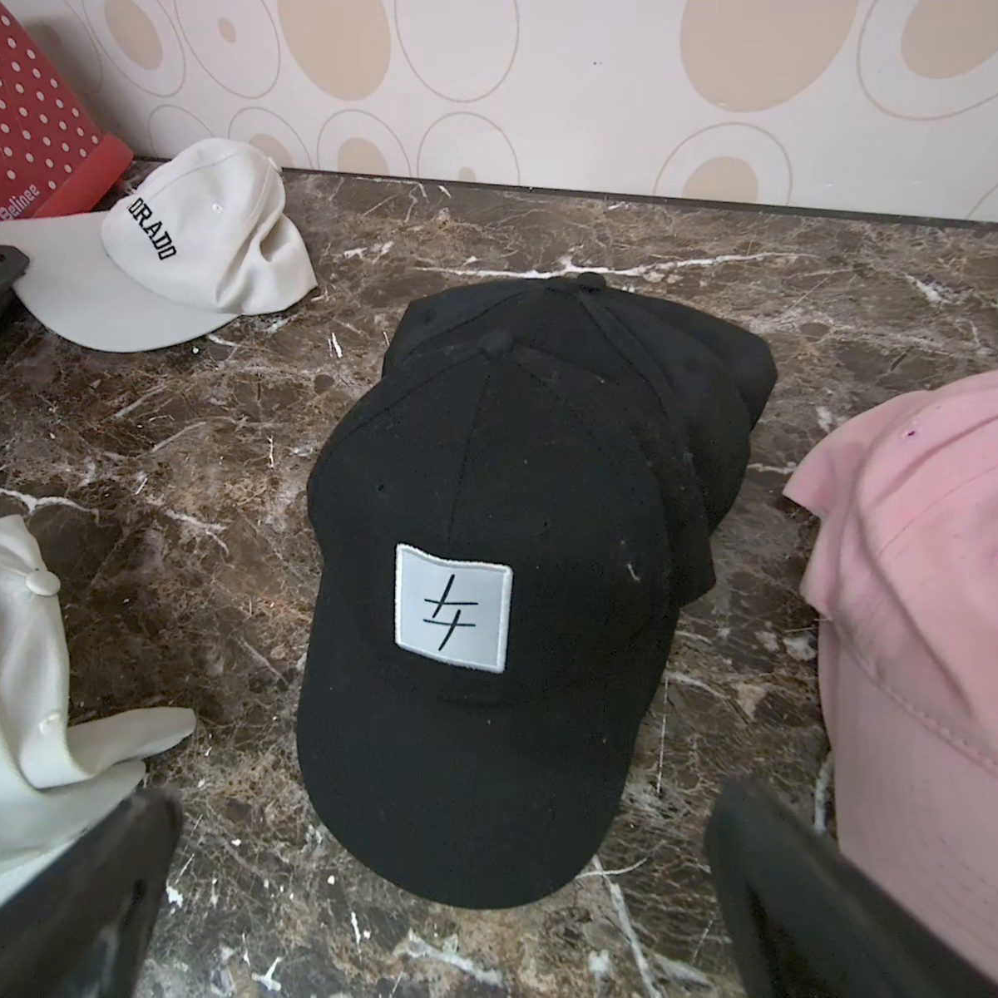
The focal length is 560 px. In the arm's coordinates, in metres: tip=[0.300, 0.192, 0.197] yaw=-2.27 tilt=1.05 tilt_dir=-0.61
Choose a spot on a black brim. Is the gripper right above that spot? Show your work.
Black brim: pixel (443, 864)
Going straight down, the gripper lands at: (509, 857)
Offset right in the image ≈ -0.027 m
Offset up in the image ≈ -0.002 m
Image right, in the arm's axes = (cos(yaw), sin(yaw)) = (cos(-2.27), sin(-2.27)) = (-0.644, -0.765)
Image up, in the arm's axes = (-sin(yaw), cos(yaw)) = (0.765, -0.644)
Move = offset right × image right + offset up × image up = -0.027 × (-0.644, -0.765) + (-0.002) × (0.765, -0.644) = (0.016, 0.022) m
Goal = tip + move = (0.300, 0.192) + (0.016, 0.022) = (0.316, 0.214) m
Distance to move = √(0.016² + 0.022²) = 0.027 m
Lined up (within 0.02 m)? 0.027 ≥ 0.02, so no
